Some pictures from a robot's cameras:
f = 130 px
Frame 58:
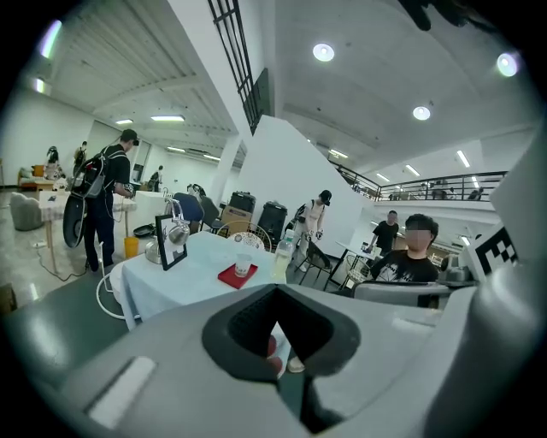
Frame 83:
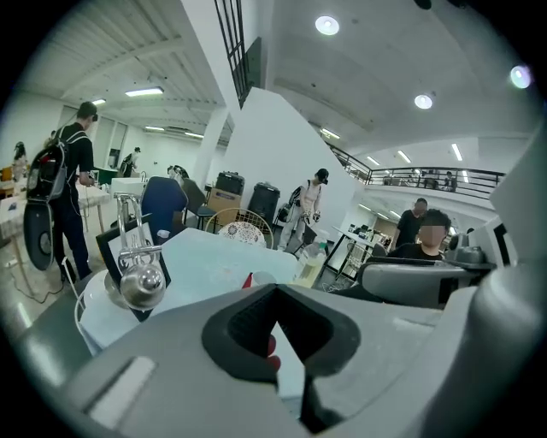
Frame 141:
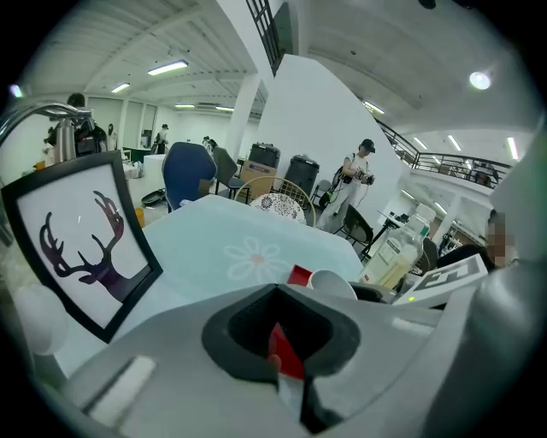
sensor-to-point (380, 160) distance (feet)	8
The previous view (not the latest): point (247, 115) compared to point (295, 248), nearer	point (295, 248)
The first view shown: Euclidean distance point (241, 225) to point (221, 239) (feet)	6
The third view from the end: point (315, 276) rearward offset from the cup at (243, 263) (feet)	6
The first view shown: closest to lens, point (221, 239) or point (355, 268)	point (221, 239)
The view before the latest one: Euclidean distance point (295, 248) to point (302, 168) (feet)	7
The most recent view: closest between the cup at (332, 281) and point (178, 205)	cup at (332, 281)
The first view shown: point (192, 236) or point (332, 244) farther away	point (332, 244)
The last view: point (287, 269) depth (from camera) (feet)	1
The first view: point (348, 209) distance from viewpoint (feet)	12
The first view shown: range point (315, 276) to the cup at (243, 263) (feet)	7
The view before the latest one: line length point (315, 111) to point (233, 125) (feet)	14
